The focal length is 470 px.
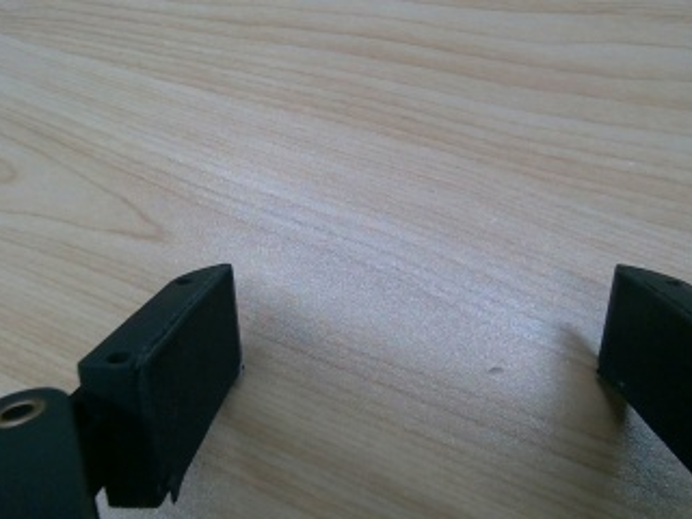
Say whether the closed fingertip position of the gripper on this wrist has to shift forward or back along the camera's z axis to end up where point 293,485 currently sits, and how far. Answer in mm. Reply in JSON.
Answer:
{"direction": "back", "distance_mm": 19}

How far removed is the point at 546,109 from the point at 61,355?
141mm

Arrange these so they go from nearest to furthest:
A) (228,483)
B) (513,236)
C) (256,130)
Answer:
1. (228,483)
2. (513,236)
3. (256,130)

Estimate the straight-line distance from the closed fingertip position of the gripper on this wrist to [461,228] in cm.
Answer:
2.2

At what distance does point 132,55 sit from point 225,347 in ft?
0.385

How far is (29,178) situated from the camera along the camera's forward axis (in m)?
0.133

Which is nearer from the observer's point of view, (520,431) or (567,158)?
(520,431)

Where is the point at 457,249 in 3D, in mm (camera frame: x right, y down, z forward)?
(28, -2, 115)

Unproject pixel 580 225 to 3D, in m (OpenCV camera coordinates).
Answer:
(0.060, -0.009, 0.116)

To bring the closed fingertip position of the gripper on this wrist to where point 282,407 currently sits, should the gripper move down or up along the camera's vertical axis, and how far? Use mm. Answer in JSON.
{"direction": "down", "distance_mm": 23}

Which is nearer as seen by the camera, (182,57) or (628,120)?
(628,120)

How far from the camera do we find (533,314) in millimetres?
106

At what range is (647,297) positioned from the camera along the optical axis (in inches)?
2.84

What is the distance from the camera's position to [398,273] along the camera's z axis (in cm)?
11.3

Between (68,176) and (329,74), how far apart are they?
80mm

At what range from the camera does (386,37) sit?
0.502 ft

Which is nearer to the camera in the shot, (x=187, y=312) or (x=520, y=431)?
(x=187, y=312)

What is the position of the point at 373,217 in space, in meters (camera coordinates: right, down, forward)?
(0.007, -0.011, 0.121)

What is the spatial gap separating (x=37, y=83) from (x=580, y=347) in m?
0.172

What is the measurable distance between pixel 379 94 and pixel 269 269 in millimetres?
65

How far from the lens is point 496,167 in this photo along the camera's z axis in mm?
126

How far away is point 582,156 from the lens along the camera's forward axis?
0.413 ft

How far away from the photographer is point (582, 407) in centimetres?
9.6

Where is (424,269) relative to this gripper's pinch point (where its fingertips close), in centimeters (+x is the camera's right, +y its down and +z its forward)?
(0.3, -0.6, 0.2)

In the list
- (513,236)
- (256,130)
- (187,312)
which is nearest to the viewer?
(187,312)

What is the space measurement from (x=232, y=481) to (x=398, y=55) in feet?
0.422

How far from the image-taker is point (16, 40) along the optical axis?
0.161 metres
